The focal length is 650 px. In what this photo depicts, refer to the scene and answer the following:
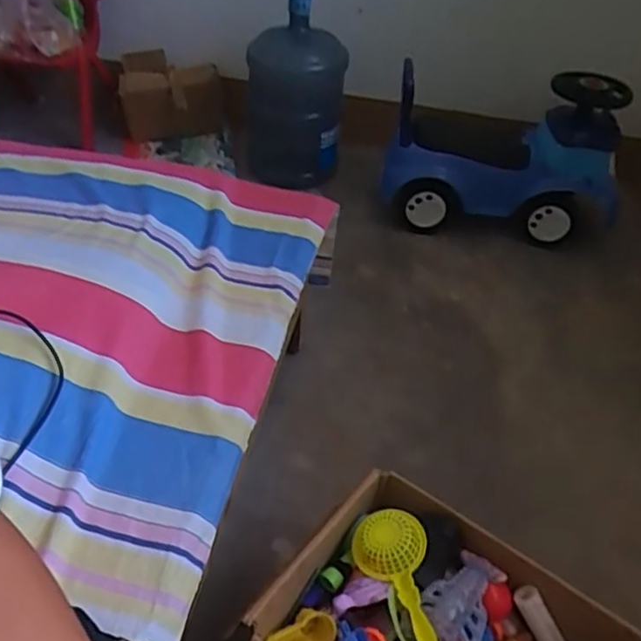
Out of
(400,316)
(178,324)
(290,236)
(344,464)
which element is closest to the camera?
(178,324)

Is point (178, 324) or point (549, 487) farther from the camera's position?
point (549, 487)

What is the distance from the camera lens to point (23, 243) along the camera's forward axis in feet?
2.826

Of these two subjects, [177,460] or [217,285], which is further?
[217,285]

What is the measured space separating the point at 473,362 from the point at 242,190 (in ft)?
1.899

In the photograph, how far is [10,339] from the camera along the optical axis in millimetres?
733

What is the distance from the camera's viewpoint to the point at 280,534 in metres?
0.992

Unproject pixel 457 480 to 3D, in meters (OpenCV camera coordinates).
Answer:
(0.235, 0.274, 1.117)

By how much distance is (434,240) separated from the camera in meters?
1.577

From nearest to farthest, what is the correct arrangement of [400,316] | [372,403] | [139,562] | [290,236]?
[139,562], [290,236], [372,403], [400,316]

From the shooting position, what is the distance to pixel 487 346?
1.366 metres

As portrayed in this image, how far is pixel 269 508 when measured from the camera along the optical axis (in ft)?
3.342

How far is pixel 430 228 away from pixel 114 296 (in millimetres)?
935

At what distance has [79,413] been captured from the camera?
0.696 meters

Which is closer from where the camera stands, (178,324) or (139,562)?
(139,562)

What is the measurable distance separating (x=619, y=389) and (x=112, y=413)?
0.966 m

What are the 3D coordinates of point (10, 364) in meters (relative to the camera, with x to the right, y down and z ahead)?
(-0.349, 0.050, 0.716)

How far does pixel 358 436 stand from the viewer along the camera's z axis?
116.5 centimetres

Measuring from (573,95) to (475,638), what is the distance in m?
1.147

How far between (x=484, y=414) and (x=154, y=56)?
1.293m

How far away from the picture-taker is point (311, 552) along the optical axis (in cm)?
73.7

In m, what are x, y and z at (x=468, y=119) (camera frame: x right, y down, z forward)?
(0.375, -0.510, 1.654)

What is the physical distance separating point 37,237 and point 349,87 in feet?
4.461
